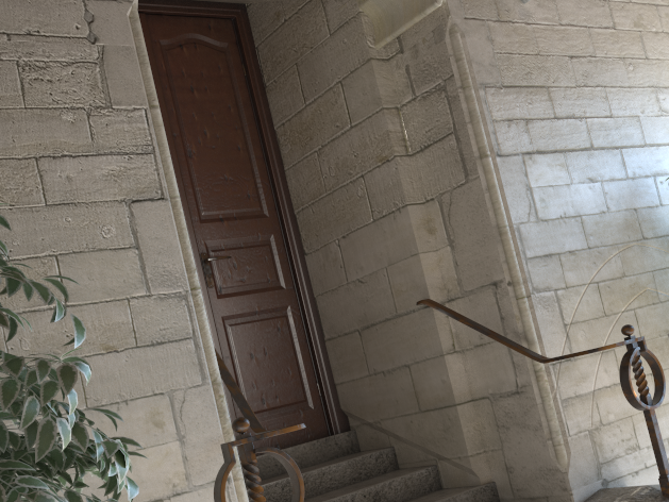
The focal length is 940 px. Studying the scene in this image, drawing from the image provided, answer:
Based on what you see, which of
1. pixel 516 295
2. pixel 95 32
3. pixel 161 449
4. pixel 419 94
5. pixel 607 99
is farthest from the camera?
pixel 607 99

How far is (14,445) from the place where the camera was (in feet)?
5.47

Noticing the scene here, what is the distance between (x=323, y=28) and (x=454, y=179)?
0.95 metres

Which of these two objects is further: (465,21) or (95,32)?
(465,21)

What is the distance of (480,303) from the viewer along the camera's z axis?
11.8 feet

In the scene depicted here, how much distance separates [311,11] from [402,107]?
0.66 meters

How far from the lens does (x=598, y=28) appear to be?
4124mm

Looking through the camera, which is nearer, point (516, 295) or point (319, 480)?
point (516, 295)

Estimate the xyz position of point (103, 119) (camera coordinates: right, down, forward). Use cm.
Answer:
(-64, -36, 268)

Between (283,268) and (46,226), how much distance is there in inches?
74.9

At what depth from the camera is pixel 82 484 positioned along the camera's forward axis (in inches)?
68.4

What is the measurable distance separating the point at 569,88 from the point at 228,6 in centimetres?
165

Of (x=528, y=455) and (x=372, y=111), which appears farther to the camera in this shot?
(x=372, y=111)

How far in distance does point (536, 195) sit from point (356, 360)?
1.10 m

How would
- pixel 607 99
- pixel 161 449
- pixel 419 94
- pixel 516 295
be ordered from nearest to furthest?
pixel 161 449, pixel 516 295, pixel 419 94, pixel 607 99

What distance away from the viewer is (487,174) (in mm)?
3529

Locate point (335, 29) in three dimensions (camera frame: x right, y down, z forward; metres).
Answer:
(0.01, -0.93, 4.02)

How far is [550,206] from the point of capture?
3.65 m

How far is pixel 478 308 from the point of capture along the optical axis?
362 cm

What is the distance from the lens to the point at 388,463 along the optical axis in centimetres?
399

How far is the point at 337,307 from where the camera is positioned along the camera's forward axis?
4211 millimetres

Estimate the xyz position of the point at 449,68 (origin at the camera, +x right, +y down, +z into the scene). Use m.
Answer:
(0.44, -0.69, 3.63)

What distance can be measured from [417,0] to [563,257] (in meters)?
1.14
